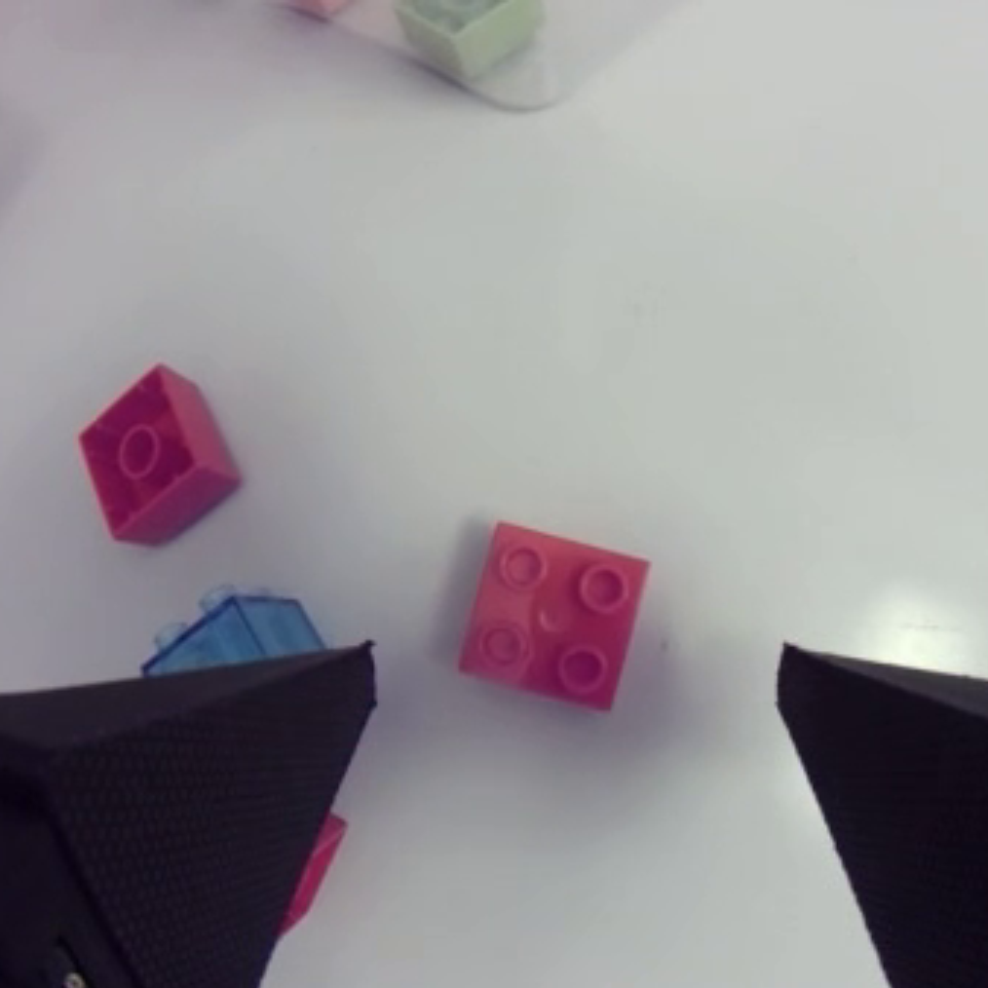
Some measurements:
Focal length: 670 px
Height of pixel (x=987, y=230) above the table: 0 mm
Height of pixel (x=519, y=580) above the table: 19 mm
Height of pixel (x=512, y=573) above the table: 19 mm
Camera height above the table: 149 mm
